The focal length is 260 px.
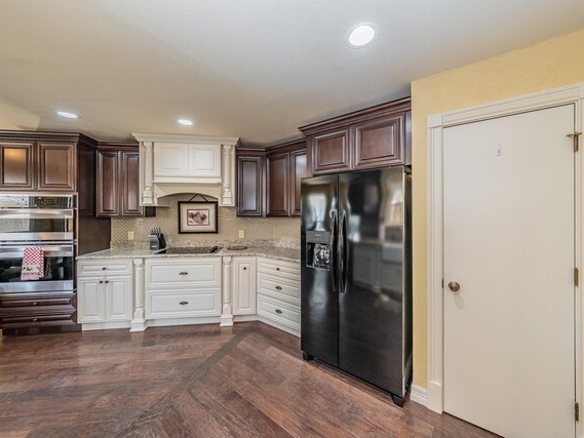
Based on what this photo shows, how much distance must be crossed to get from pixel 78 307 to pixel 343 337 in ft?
10.00

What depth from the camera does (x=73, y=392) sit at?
6.61ft

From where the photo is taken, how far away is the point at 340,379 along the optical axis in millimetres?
2208

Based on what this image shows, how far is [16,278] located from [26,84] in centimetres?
218

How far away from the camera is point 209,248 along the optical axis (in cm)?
375

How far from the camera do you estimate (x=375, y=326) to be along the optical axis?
2.01 meters

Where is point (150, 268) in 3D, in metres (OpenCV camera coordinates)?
(-1.74, 0.60, 3.16)

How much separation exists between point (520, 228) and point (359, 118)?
4.53 feet

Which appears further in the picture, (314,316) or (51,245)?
(51,245)

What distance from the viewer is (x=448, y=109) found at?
1.78m

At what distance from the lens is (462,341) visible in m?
1.76

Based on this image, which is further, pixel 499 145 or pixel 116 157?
pixel 116 157

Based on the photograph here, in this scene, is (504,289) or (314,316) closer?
(504,289)

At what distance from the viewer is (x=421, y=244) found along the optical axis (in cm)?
190

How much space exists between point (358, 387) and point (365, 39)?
2.47 metres

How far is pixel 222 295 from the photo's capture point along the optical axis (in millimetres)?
3319

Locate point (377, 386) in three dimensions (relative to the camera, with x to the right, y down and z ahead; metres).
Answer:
(0.67, 1.31, 2.02)

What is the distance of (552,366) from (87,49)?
3302mm

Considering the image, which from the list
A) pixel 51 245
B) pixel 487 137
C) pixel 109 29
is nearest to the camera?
pixel 109 29

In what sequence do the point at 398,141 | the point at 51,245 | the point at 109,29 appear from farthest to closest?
the point at 51,245 → the point at 398,141 → the point at 109,29

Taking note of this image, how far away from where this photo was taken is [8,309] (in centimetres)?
287

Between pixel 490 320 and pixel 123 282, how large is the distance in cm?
361

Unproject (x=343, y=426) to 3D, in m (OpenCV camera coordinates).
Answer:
(0.34, 1.37, 1.71)
